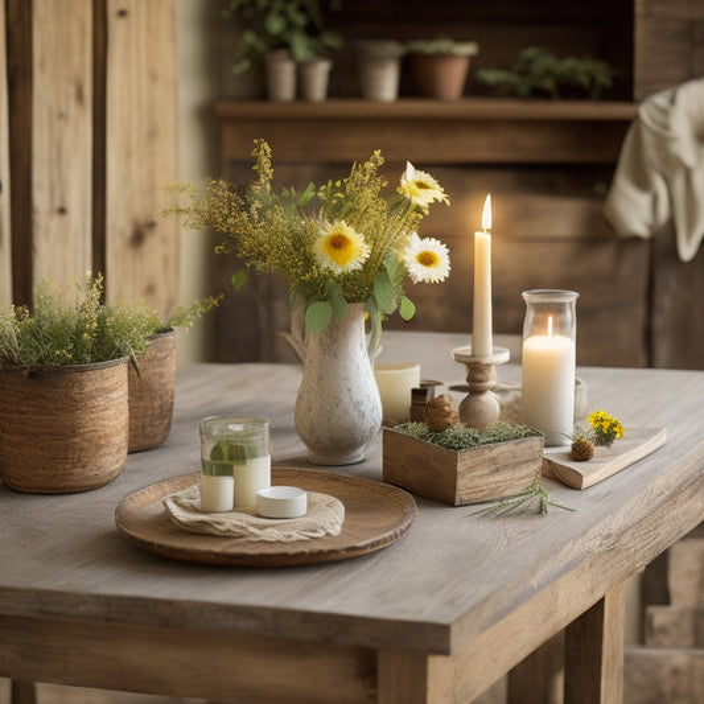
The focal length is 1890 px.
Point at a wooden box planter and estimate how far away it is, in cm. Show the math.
Location: (461, 468)
Edges: (383, 465), (540, 469)
Apparent span = sqrt((540 - 383)^2 + (469 - 465)^2) = 157 px
Actual span: about 16.6 cm
Depth = focal length * actual span / apparent span = 1890 * 16.6 / 157 = 199.8 cm
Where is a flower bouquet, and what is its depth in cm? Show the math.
Location: (330, 278)
Edges: (262, 140), (362, 457)
Apparent span = sqrt((362 - 262)^2 + (457 - 140)^2) = 332 px
Actual span: about 37.3 cm
Depth = focal length * actual span / apparent span = 1890 * 37.3 / 332 = 212.3 cm
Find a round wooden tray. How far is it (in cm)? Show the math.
Location: (355, 535)
Edges: (120, 530), (414, 517)
Apparent span = sqrt((414 - 120)^2 + (530 - 517)^2) = 294 px
Actual span: about 29.1 cm
Depth = focal length * actual span / apparent span = 1890 * 29.1 / 294 = 187.1 cm
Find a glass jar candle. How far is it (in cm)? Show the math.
Location: (550, 363)
Edges: (550, 289), (550, 445)
Apparent span = 445 - 289 = 156 px
Actual span: about 18.0 cm
Depth = focal length * actual span / apparent span = 1890 * 18.0 / 156 = 218.1 cm
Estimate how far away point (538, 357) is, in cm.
218.0
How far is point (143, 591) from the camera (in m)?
1.741
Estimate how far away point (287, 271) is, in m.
2.115
